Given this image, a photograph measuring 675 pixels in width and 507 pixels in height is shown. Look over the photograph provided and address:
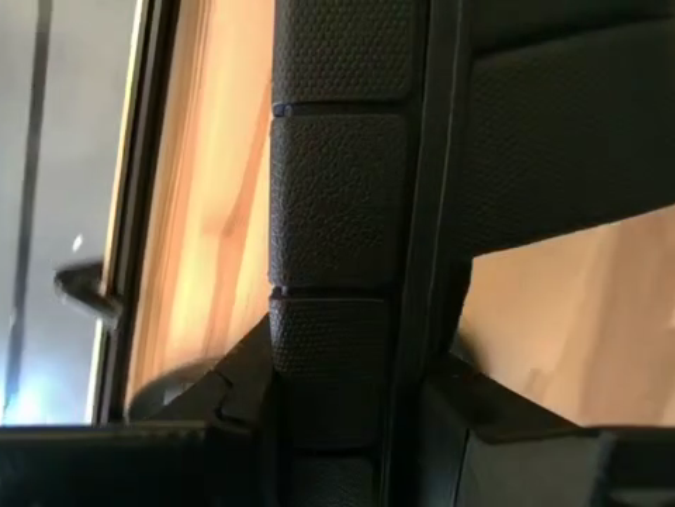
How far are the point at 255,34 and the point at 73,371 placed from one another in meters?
1.86

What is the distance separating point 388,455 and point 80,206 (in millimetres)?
1881

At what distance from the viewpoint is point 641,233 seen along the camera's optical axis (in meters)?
0.27

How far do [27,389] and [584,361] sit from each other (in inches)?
88.66

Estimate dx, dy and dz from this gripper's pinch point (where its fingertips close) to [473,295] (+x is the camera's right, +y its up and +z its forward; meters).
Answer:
(0.087, -0.007, 0.193)

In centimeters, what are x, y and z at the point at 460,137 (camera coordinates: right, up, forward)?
(1.8, 1.7, 6.8)

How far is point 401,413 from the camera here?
0.251ft

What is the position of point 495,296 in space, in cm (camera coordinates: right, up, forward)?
(9.9, -2.7, 29.8)

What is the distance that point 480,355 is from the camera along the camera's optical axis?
1.003 feet

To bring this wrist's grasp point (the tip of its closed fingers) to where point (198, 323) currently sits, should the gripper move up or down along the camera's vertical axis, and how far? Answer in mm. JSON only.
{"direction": "down", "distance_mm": 39}

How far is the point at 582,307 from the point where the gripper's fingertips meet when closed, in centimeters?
22.4

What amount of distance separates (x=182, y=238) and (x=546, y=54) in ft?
1.15

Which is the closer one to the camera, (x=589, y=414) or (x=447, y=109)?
(x=447, y=109)

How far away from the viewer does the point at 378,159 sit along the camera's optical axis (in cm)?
6.7

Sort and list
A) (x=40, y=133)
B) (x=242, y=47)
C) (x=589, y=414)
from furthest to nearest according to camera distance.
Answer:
1. (x=40, y=133)
2. (x=242, y=47)
3. (x=589, y=414)

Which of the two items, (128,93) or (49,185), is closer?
(128,93)

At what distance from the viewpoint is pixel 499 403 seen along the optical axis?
6.7cm

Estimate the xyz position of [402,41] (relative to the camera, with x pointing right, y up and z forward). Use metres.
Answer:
(0.009, 0.029, 0.063)

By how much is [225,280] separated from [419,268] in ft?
1.03

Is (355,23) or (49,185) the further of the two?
(49,185)

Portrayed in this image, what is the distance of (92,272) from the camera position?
0.39m

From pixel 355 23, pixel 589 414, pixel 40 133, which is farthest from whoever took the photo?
pixel 40 133

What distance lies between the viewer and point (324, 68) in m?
0.06

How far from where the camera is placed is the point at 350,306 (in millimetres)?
71

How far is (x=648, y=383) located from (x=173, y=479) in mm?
311

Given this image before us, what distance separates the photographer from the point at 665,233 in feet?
0.86

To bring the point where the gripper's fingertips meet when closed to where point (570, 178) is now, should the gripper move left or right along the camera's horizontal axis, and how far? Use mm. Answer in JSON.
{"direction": "right", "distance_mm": 35}
